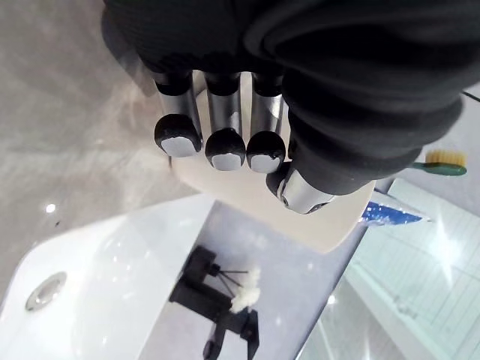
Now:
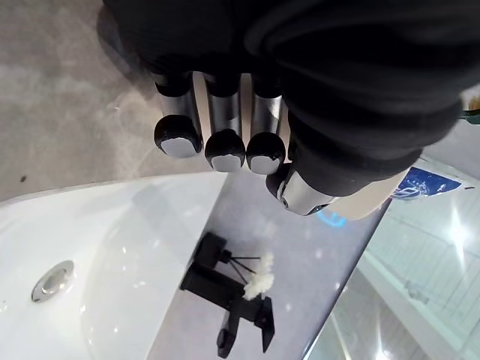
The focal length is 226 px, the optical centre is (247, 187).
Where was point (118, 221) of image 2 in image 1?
[111, 233]
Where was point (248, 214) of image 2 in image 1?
[240, 227]
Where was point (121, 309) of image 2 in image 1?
[111, 320]
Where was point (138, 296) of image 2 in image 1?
[128, 307]
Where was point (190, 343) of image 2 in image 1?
[180, 356]
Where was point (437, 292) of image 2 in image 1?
[425, 307]
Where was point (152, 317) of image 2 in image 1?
[142, 329]
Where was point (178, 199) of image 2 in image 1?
[170, 212]
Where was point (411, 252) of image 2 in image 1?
[399, 267]
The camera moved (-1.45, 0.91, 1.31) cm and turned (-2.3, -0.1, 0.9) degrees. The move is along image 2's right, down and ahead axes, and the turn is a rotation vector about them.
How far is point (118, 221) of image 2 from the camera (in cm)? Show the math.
Same point in image 1: (111, 233)
Lens distortion: small
Corrected for the turn = (111, 233) rotated by (2.3, 0.1, -0.9) degrees = (113, 226)
Parallax in x = 113 − 118 = -5 px, too small to triangulate
Estimated depth ≈ 32.3 cm
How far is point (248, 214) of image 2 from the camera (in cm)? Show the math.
Same point in image 1: (240, 227)
Lens distortion: small
Corrected for the turn = (240, 227) rotated by (2.3, 0.1, -0.9) degrees = (241, 218)
Parallax in x = 241 − 248 = -7 px, too small to triangulate
Estimated depth ≈ 44.7 cm
